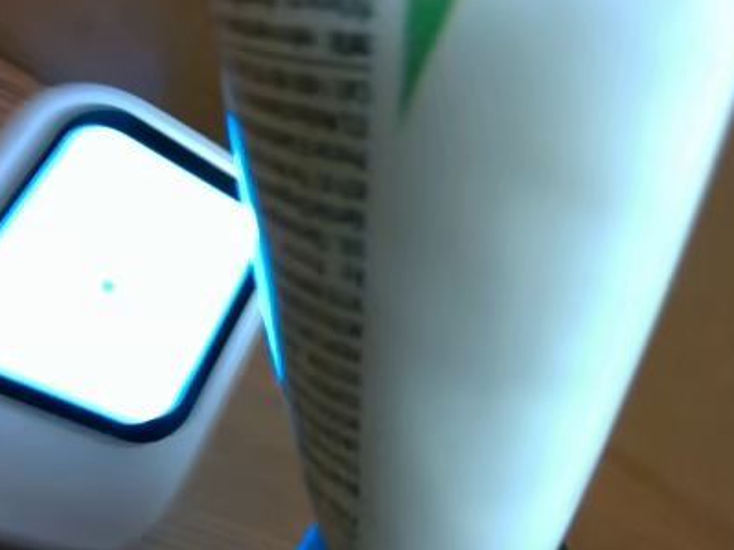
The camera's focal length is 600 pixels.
Input: Let me know the depth of the surface at (x=85, y=466).
A. 35.8 cm B. 24.7 cm C. 17.1 cm
Output: C
Input: I want to know how far the surface at (x=252, y=304) is from the camera.
A. 39.1 cm B. 9.4 cm C. 19.2 cm
Output: C
Input: How distant is the surface at (x=85, y=466) from the surface at (x=201, y=96)?
A. 15.6 cm B. 22.8 cm
Output: A
